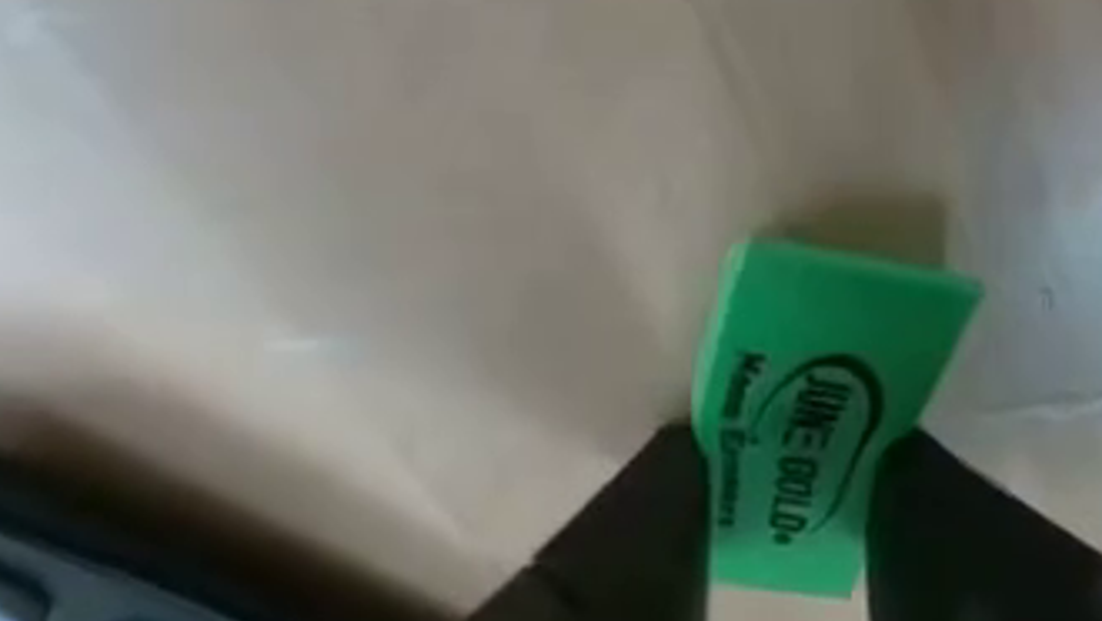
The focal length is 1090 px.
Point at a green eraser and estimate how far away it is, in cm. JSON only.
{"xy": [809, 398], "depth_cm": 9.3}
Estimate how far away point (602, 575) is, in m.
0.07
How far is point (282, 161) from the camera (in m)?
0.08
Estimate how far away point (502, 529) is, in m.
0.10
